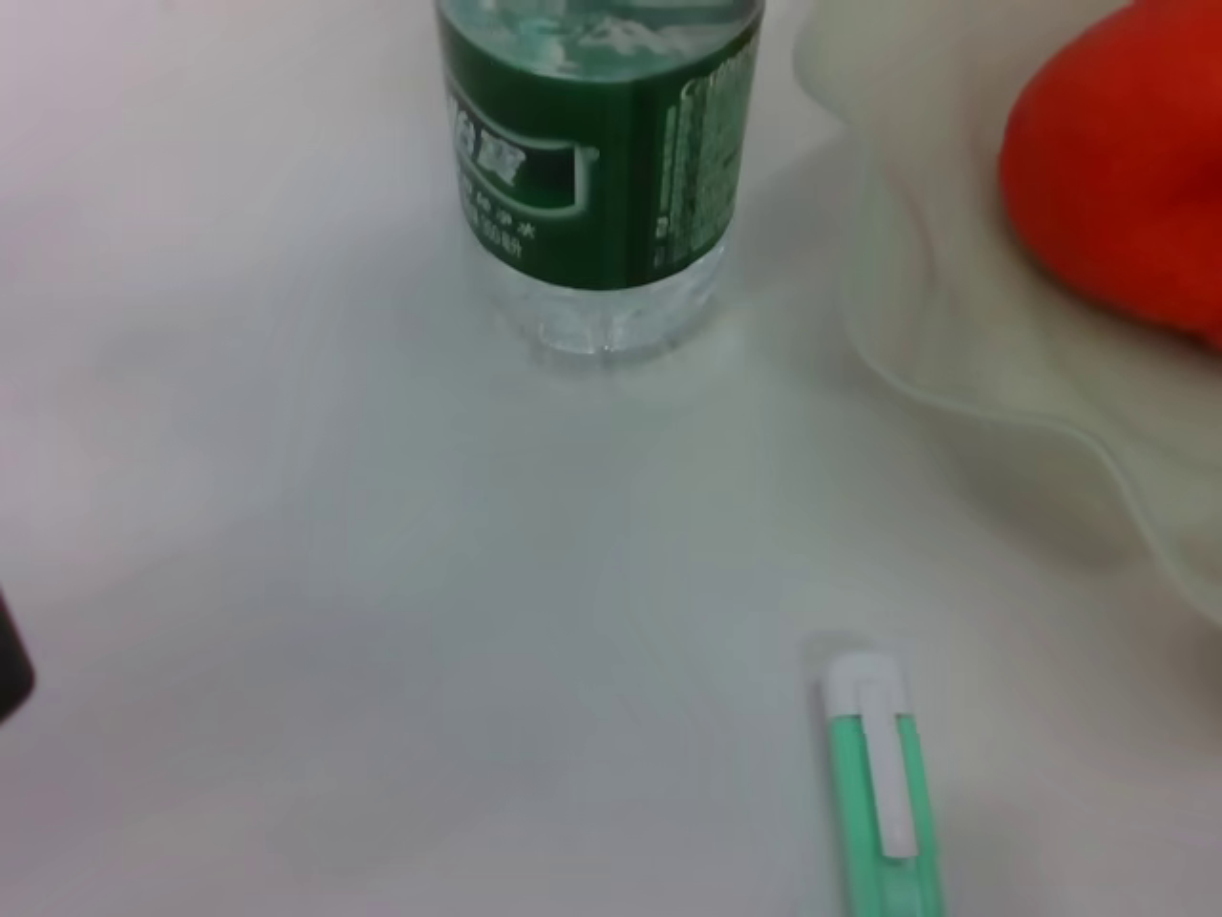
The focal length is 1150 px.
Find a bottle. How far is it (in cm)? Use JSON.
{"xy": [600, 109], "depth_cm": 19.6}
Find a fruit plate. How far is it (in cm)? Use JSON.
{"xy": [948, 306], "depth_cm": 26.7}
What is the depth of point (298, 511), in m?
0.239
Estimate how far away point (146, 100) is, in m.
0.298
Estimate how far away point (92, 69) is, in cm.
30.3
